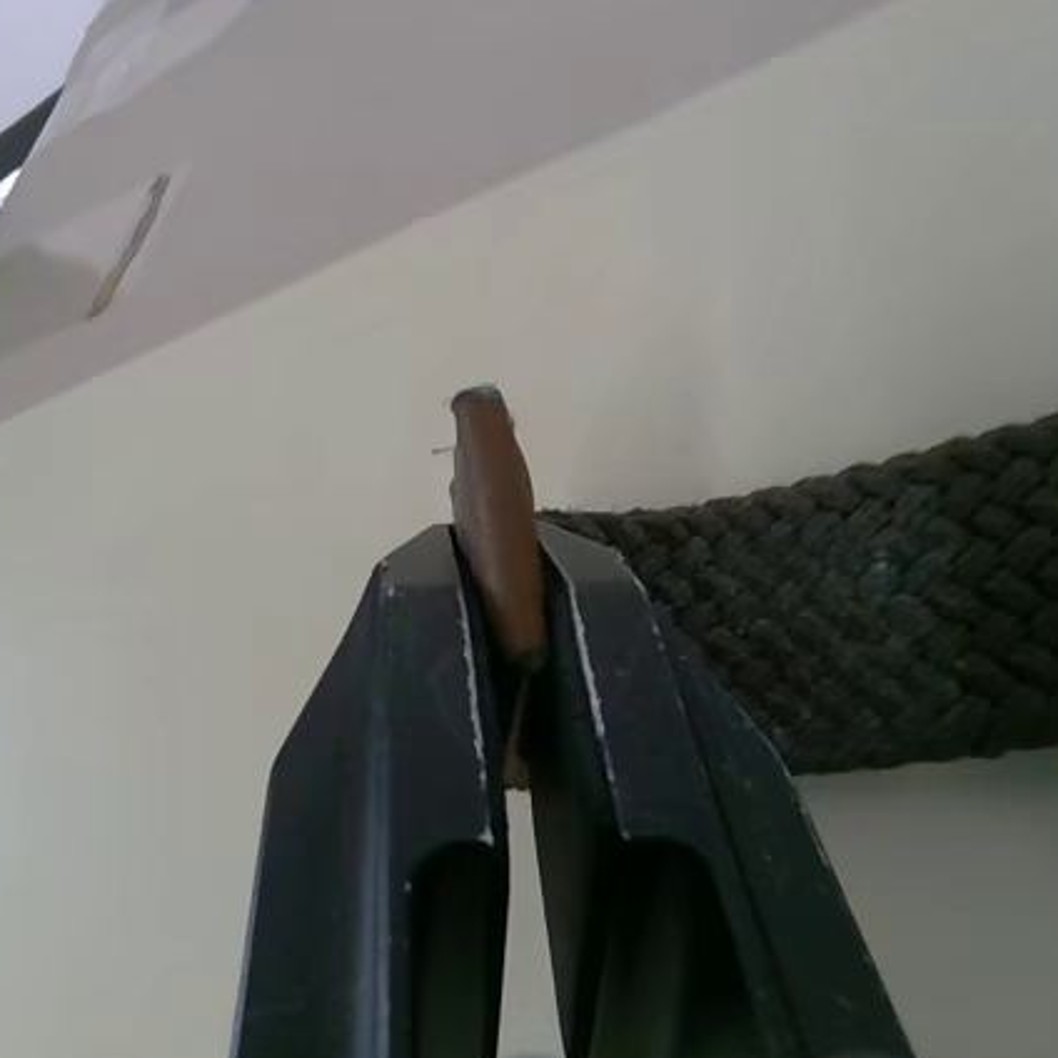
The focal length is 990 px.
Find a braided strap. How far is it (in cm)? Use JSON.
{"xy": [991, 595], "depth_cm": 9.4}
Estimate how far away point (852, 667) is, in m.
0.098
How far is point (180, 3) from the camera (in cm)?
38.5
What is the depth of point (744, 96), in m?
0.157
